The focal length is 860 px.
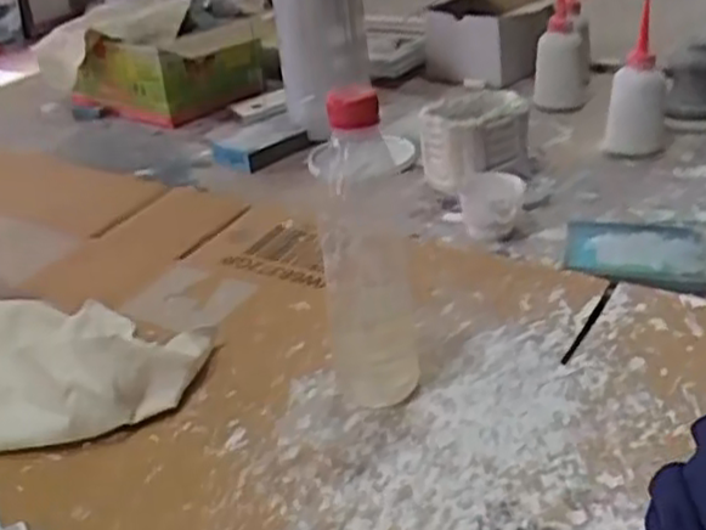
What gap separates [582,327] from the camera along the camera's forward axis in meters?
0.67

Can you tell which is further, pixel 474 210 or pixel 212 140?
pixel 212 140

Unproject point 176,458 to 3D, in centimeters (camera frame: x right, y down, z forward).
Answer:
(-11.9, 13.1, 58.4)

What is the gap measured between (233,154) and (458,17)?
39.2 centimetres

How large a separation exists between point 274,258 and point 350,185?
0.11 metres

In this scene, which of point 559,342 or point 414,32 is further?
point 414,32

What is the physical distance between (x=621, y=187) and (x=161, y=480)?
0.55 metres

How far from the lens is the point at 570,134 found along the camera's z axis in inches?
41.22

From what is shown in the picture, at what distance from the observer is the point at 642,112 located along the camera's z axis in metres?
0.96

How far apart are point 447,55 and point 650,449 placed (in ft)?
2.59

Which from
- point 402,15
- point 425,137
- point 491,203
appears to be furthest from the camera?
point 402,15

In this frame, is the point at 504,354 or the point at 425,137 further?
the point at 425,137

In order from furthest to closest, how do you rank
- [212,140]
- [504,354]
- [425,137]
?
[212,140], [425,137], [504,354]

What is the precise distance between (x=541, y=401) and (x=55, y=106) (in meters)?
0.86

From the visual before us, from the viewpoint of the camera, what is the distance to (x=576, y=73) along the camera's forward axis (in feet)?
3.73

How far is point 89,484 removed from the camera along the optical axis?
563 mm

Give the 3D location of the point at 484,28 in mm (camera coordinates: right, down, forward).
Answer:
(184, -332, 1203)

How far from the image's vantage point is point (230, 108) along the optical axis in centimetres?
121.0

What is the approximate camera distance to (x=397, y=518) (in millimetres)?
518

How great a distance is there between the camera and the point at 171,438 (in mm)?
603

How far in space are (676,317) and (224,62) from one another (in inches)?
29.62

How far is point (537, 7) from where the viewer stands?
1.19 meters

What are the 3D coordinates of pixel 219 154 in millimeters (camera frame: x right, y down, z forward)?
(-166, -136, 1070)
